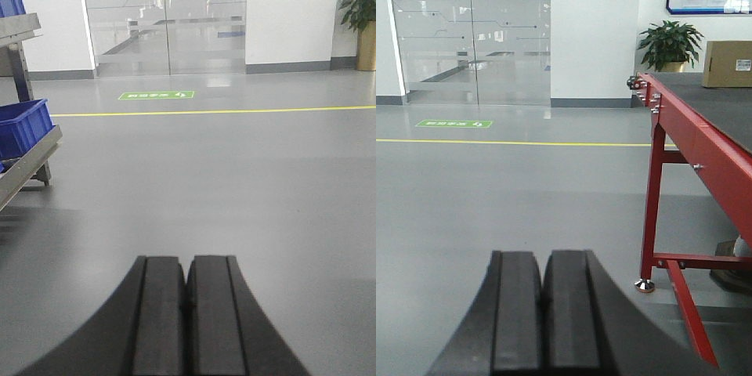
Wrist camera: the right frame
Comparing the package at pixel 743,64 and the point at 584,188, the more distant object is the point at 584,188.
The range from the camera to the red-framed table at pixel 698,138 is 89 cm.
The picture puts the point at 382,351 at a depth of 125 cm.
As the crow flies, the package at pixel 743,64 to the red-framed table at pixel 698,138 is 63 cm.
The camera is separated from the point at 431,210 by 213 cm.
Measured from the camera, the point at 623,152 is 306 cm away.
The distance from the camera to the point at 400,355 comes out to 123 cm.
